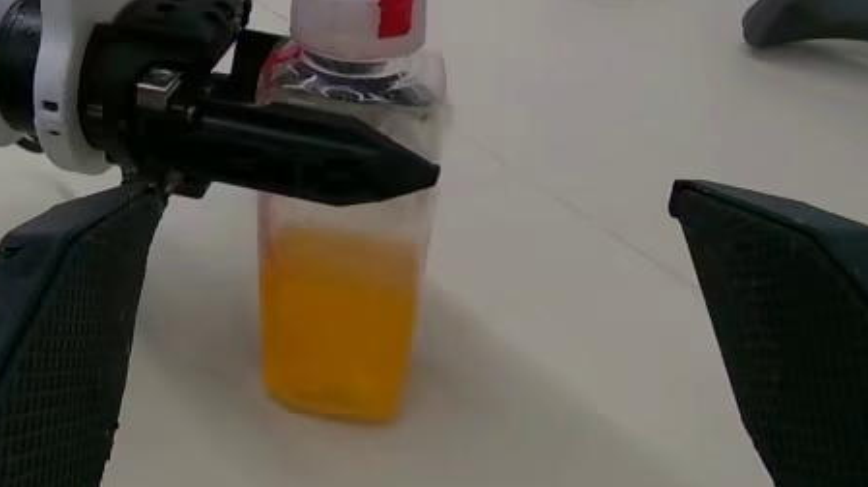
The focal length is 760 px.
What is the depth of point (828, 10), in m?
0.495
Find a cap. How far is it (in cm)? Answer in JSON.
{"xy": [356, 8], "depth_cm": 19.9}
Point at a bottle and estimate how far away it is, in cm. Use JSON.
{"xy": [339, 269], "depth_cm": 23.8}
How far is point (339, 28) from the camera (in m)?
0.202
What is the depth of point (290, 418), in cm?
27.7
